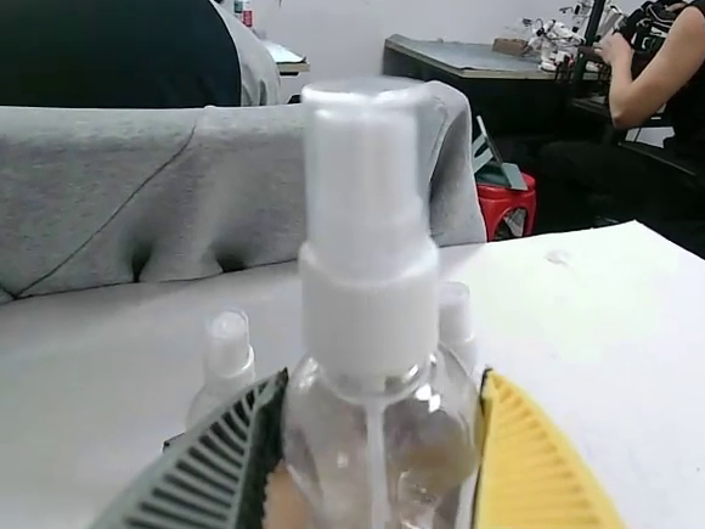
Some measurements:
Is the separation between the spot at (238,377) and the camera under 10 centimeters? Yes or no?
No
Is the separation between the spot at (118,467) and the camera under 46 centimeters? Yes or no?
Yes
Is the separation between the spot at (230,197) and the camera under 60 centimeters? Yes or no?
Yes
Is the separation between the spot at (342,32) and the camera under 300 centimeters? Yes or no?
Yes
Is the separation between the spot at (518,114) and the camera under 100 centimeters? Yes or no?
No
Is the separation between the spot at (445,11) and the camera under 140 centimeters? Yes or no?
No
